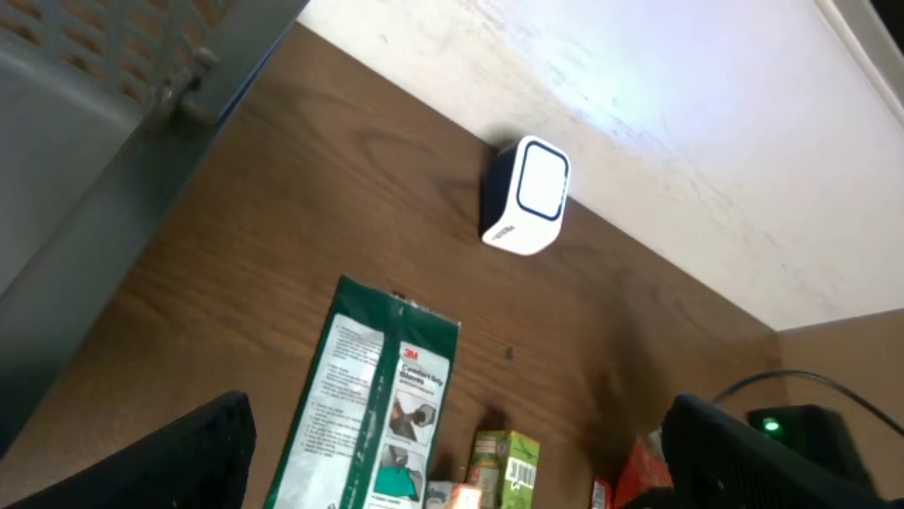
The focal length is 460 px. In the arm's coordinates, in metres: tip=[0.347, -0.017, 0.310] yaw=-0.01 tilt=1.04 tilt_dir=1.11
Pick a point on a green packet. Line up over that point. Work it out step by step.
Green packet: at (362, 437)
Where the gripper would land: (191, 448)
Gap right in the picture ≈ 0.126 m
Gap up in the picture ≈ 0.012 m
Picture right, in the arm's axes = (cos(yaw), sin(yaw)) = (cos(-0.01), sin(-0.01)) = (1.000, -0.010)
Picture up, in the arm's axes = (-sin(yaw), cos(yaw)) = (0.010, 1.000)
Move = gap right × picture right + gap up × picture up = 0.126 × (1.000, -0.010) + 0.012 × (0.010, 1.000) = (0.126, 0.011) m
New position = tip + move = (0.347, -0.017) + (0.126, 0.011) = (0.473, -0.006) m
Length of the move = √(0.126² + 0.011²) = 0.126 m
Lined up before the move (within 0.02 m)? 0.126 ≥ 0.02, so no
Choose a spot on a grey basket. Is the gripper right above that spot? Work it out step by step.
Grey basket: at (130, 71)
Where the gripper would land: (191, 448)
Gap right in the picture ≈ -0.104 m
Gap up in the picture ≈ 0.239 m
Picture right, in the arm's axes = (cos(yaw), sin(yaw)) = (cos(-0.01), sin(-0.01)) = (1.000, -0.010)
Picture up, in the arm's axes = (-sin(yaw), cos(yaw)) = (0.010, 1.000)
Move = gap right × picture right + gap up × picture up = -0.104 × (1.000, -0.010) + 0.239 × (0.010, 1.000) = (-0.102, 0.240) m
New position = tip + move = (0.347, -0.017) + (-0.102, 0.240) = (0.245, 0.223) m
Length of the move = √((-0.102)² + 0.240²) = 0.261 m
Lined up (within 0.02 m)? 0.261 ≥ 0.02, so no
